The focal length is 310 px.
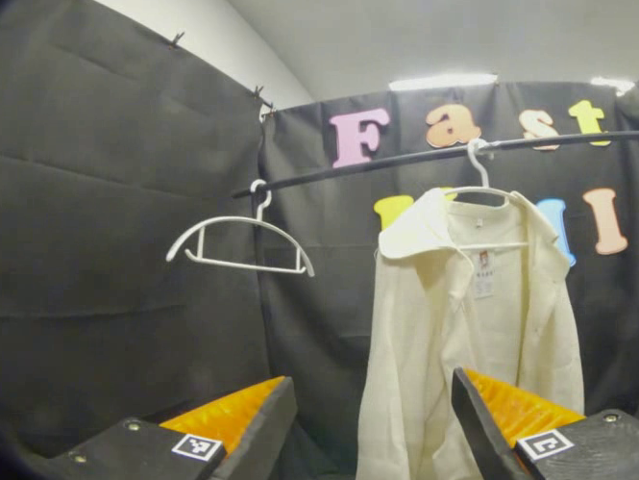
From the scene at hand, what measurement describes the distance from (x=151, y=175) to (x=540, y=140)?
1.01 m

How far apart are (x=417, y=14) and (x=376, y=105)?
4.084 ft

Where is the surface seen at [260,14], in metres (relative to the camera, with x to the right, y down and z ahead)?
(-0.524, -1.832, 1.646)

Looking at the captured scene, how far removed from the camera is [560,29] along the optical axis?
48.33 inches

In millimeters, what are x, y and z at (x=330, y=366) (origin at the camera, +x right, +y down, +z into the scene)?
(25, 559, 1112)

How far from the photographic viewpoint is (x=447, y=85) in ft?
3.79

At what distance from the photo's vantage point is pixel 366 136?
1272 mm

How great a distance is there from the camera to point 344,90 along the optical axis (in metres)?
2.66

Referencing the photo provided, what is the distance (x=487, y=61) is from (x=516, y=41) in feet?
1.19

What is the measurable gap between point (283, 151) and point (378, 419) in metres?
1.32

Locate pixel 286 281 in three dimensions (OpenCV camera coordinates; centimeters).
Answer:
(-13.8, 19.5, 126.2)

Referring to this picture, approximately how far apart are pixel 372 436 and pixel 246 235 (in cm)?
104.5

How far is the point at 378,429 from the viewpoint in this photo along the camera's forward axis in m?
0.34

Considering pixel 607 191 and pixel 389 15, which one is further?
pixel 389 15

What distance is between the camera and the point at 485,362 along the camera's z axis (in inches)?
15.90

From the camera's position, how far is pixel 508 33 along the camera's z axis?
1505 mm

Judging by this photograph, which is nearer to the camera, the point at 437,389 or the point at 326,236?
the point at 437,389

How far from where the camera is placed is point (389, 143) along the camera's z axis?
122.7 centimetres

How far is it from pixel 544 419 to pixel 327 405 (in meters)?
1.22

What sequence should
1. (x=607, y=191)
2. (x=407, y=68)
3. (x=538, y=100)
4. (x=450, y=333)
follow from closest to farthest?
(x=450, y=333)
(x=607, y=191)
(x=538, y=100)
(x=407, y=68)

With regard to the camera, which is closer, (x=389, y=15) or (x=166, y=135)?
(x=166, y=135)

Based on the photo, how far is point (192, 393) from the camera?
0.84 meters

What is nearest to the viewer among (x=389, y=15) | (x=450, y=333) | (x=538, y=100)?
(x=450, y=333)
